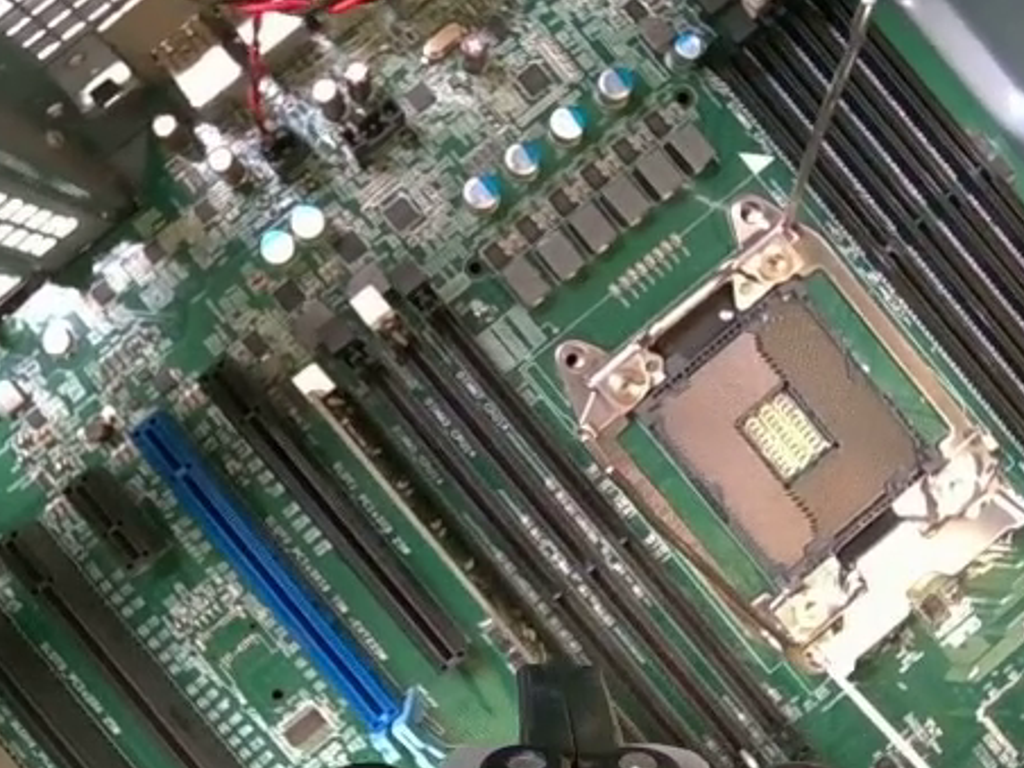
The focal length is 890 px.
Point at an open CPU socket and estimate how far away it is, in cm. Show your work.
Pixel: (784, 424)
Opposite edges: (675, 306), (921, 594)
Apparent size = sqrt((921 - 675)**2 + (594 - 306)**2) = 379 px
Real size ~ 9.1 cm
Depth = focal length * real size / apparent size = 890 * 9.1 / 379 = 21.4 cm
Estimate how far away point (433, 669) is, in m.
0.216
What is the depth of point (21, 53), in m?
0.171
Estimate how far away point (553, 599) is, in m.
0.212
